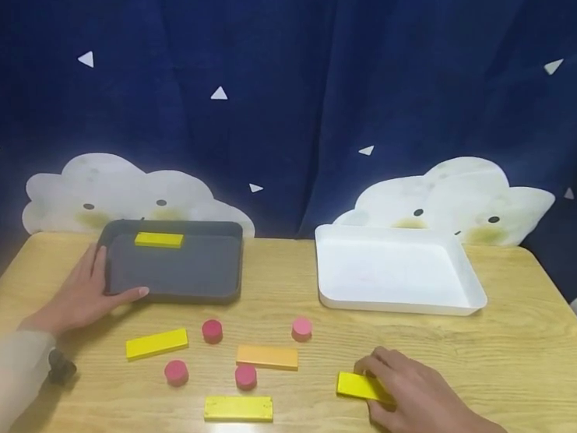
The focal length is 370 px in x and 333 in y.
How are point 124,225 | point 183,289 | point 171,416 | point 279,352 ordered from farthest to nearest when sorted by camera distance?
point 124,225, point 183,289, point 279,352, point 171,416

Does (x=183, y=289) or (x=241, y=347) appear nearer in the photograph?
(x=241, y=347)

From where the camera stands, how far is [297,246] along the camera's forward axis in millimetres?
739

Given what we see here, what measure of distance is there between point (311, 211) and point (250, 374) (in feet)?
1.020

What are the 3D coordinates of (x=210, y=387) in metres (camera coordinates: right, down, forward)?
(-0.109, 0.264, 0.525)

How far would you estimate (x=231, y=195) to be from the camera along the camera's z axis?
2.203 feet

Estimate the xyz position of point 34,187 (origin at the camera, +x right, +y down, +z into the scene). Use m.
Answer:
(-0.461, -0.059, 0.640)

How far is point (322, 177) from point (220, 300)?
288 millimetres

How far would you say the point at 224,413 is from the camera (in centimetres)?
49.7

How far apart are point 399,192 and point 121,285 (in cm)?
52.7

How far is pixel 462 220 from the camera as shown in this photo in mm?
727

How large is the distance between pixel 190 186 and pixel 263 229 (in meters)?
0.175

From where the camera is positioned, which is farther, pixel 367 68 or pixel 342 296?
pixel 342 296

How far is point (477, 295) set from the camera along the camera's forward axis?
0.653 m

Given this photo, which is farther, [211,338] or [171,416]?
[211,338]

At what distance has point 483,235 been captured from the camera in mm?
743

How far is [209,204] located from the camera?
68.7cm

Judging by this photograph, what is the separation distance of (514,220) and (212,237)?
554 mm

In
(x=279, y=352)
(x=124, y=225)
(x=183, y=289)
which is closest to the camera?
(x=279, y=352)

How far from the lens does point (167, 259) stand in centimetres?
68.9

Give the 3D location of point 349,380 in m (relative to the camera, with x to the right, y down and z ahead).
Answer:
(0.083, 0.251, 0.537)

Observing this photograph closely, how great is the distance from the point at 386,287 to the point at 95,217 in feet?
1.822

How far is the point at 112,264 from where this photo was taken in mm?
666
